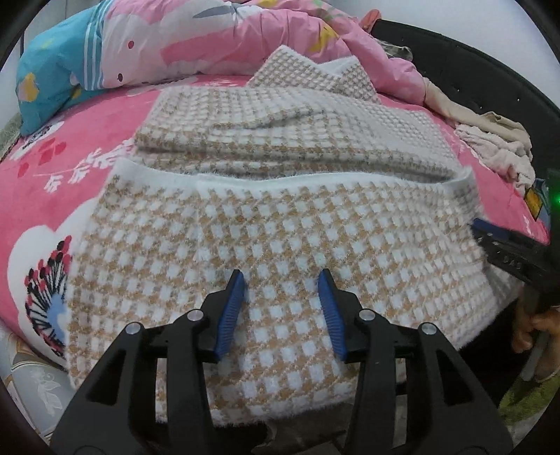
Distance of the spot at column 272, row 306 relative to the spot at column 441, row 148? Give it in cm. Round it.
About 31 cm.
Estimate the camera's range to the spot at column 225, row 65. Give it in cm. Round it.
About 39 cm.
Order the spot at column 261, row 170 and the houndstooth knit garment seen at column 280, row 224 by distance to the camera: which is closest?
The houndstooth knit garment seen at column 280, row 224.
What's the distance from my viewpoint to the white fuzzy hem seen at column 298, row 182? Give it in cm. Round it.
About 14 cm.
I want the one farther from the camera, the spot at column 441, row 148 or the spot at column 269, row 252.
The spot at column 441, row 148.
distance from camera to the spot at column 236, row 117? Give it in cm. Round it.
About 19 cm.
